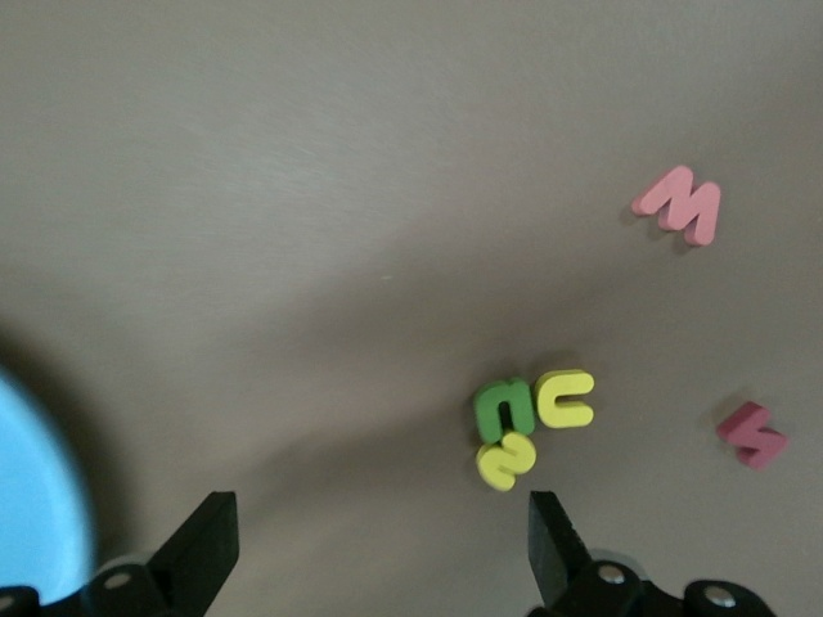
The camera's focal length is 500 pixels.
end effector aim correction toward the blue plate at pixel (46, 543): 130 millimetres left, 27 millimetres down
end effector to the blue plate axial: 22 millimetres
